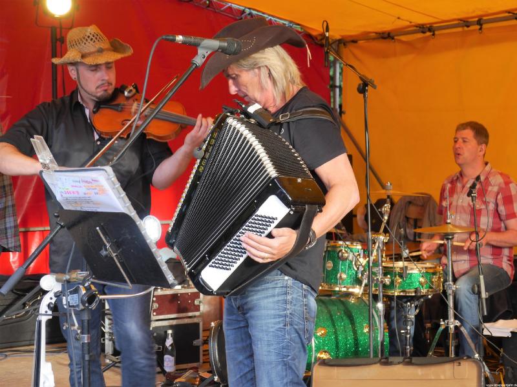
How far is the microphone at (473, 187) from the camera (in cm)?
485.0
